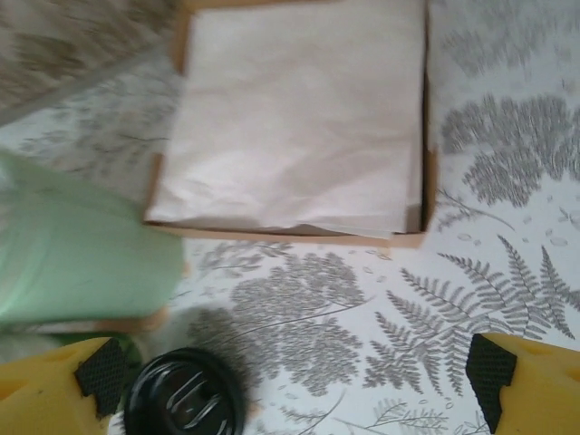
[request] Should the gripper move down or up in the image to line up with the white napkin at (296,131)? Format: JSON
[reply] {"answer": "up"}
[request] To reach the white napkin at (296,131), does the lid at (186,393) need to go left or right, judging by the image? Format: JSON
[reply] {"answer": "right"}
[request] In the image, is the lid at (186,393) up or down from the white napkin at (296,131)? Format: JSON
[reply] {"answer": "down"}
